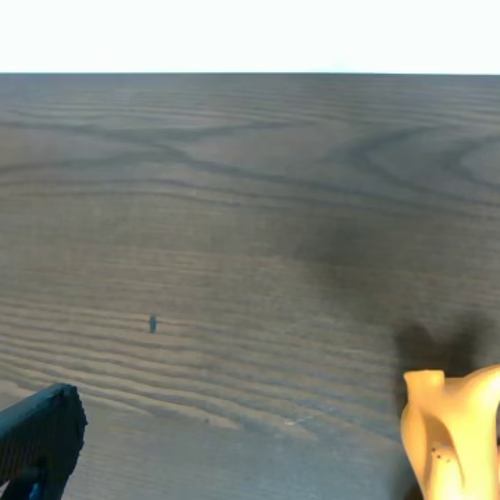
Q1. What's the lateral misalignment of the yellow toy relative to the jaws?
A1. 0.100m to the right.

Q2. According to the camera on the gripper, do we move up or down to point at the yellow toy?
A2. Down.

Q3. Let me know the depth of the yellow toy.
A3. ~0.256m.

